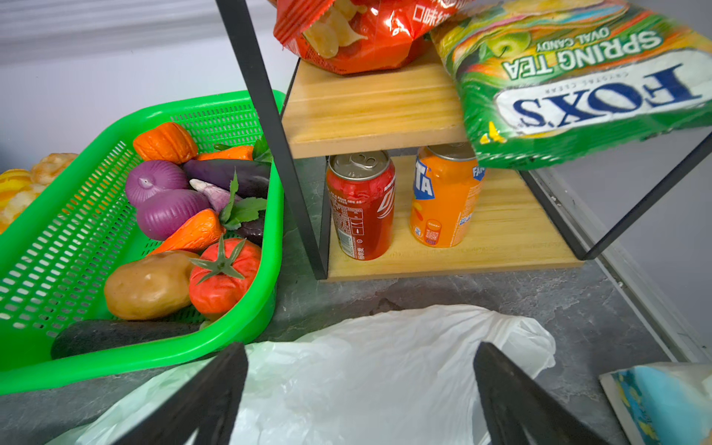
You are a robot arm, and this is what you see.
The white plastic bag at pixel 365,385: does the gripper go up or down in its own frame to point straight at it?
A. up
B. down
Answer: B.
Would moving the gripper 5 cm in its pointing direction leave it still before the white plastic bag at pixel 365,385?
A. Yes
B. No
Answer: B.
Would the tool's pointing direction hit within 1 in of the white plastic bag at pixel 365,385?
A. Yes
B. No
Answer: B.
